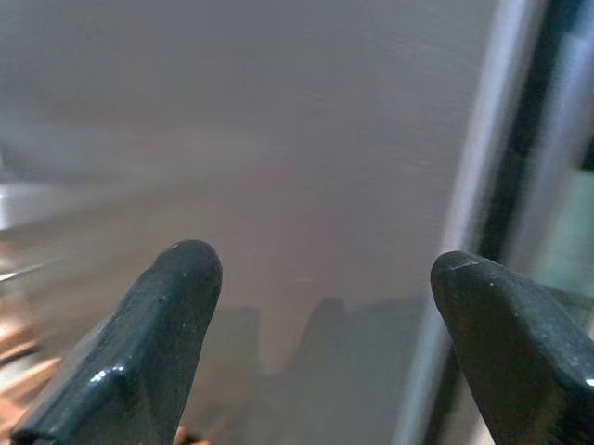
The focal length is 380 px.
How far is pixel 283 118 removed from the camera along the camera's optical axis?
18.7cm

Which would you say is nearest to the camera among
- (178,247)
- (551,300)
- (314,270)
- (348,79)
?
(551,300)

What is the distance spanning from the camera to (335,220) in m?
0.193

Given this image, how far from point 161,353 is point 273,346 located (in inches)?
7.75

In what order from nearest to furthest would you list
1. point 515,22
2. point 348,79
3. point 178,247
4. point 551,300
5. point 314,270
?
point 551,300
point 178,247
point 515,22
point 348,79
point 314,270

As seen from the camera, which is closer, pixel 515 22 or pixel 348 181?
pixel 515 22

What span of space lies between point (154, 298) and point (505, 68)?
13.9 cm

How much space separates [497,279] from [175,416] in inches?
2.70

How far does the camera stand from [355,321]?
209 mm

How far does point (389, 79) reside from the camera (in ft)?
0.515

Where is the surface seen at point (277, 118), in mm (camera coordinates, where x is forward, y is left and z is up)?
(189, 11, 52)

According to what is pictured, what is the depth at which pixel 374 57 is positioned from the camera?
15.7cm

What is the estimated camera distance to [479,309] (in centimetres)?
8.0

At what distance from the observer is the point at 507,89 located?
138mm

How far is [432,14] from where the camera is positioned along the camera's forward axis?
14.1 centimetres

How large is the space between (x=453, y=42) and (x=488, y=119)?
0.032 metres

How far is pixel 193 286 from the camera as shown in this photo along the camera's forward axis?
0.079 m

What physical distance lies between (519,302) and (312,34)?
0.142 m

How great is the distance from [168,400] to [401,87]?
14.0cm

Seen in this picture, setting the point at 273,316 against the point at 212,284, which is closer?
the point at 212,284

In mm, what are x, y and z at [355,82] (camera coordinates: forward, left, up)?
(164, -24, 61)

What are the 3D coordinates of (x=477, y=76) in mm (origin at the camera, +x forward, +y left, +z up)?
(141, -67, 54)

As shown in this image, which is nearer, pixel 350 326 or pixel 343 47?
pixel 343 47
